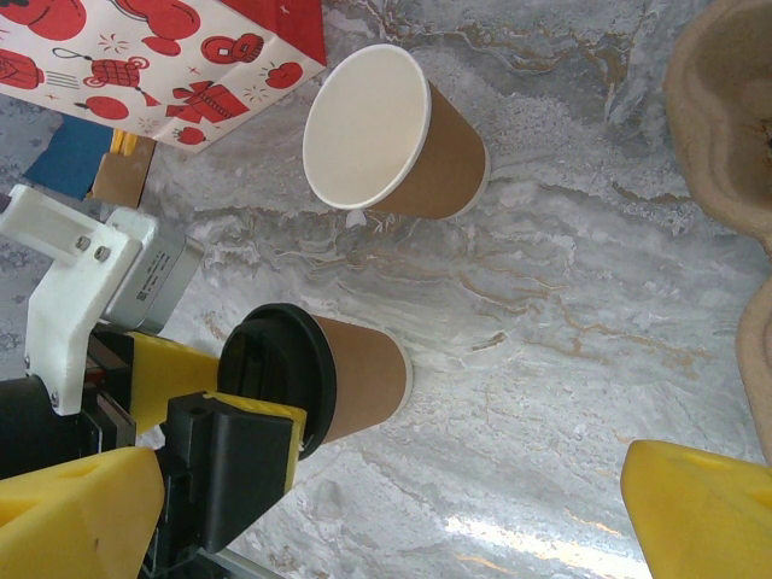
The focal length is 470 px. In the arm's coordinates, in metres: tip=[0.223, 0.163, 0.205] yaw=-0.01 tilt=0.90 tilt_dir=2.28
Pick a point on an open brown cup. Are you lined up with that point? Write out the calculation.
Open brown cup: pixel (446, 163)
Spot straight below the gripper: (630, 409)
Gap right in the picture ≈ -0.061 m
Gap up in the picture ≈ 0.130 m
Picture right, in the arm's axes = (cos(yaw), sin(yaw)) = (cos(-0.01), sin(-0.01)) = (1.000, -0.010)
Picture up, in the arm's axes = (-sin(yaw), cos(yaw)) = (0.010, 1.000)
Move = gap right × picture right + gap up × picture up = -0.061 × (1.000, -0.010) + 0.130 × (0.010, 1.000) = (-0.060, 0.131) m
New position = tip + move = (0.223, 0.163) + (-0.060, 0.131) = (0.163, 0.294) m
Distance to move = √((-0.060)² + 0.131²) = 0.144 m
Lined up (within 0.02 m)? 0.144 ≥ 0.02, so no
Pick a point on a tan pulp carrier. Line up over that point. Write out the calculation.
Tan pulp carrier: pixel (730, 109)
Spot straight below the gripper: (630, 409)
Gap right in the picture ≈ 0.060 m
Gap up in the picture ≈ 0.122 m
Picture right, in the arm's axes = (cos(yaw), sin(yaw)) = (cos(-0.01), sin(-0.01)) = (1.000, -0.010)
Picture up, in the arm's axes = (-sin(yaw), cos(yaw)) = (0.010, 1.000)
Move = gap right × picture right + gap up × picture up = 0.060 × (1.000, -0.010) + 0.122 × (0.010, 1.000) = (0.061, 0.121) m
New position = tip + move = (0.223, 0.163) + (0.061, 0.121) = (0.284, 0.284) m
Distance to move = √(0.061² + 0.121²) = 0.136 m
Already lined up (within 0.02 m)? 0.136 ≥ 0.02, so no
